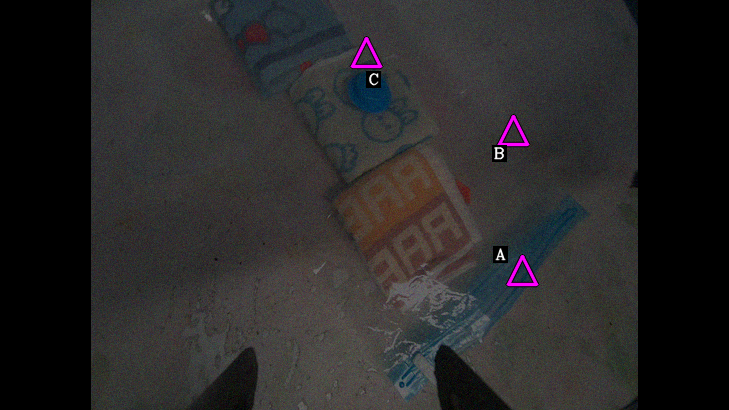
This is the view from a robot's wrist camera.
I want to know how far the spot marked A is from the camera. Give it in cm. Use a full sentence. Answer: The camera is separated from the spot marked A by 30.5 centimeters.
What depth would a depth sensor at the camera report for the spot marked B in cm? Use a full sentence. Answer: The distance from the camera to the spot marked B is 35.1 centimeters.
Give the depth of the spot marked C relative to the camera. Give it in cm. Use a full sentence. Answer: From the look of it, the spot marked C is 30.2 centimeters from the camera.
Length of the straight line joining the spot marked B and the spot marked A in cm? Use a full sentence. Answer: Measured point to point, the spot marked B and the spot marked A are 18.2 centimeters apart.
